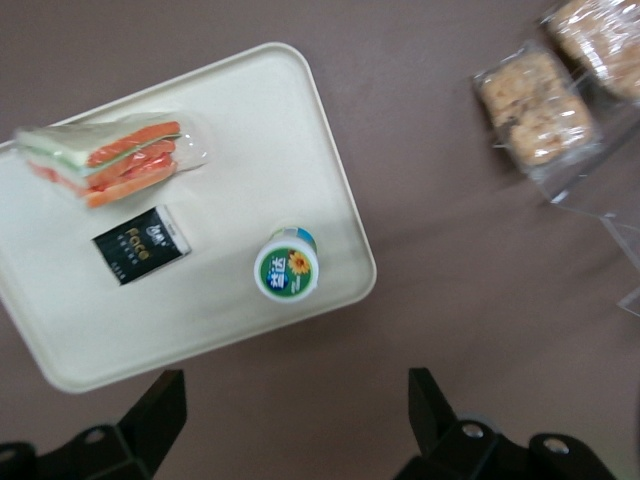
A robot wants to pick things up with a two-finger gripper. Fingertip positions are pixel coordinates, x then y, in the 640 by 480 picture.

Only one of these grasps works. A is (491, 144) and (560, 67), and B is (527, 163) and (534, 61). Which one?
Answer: A

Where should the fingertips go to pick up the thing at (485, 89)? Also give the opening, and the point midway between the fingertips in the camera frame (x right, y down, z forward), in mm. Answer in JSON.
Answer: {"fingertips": [[488, 131], [579, 91]], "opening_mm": 89, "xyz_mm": [192, -119, 352]}

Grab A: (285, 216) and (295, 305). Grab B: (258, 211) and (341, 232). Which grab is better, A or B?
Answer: A

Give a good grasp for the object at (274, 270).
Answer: [[248, 251], [328, 273]]

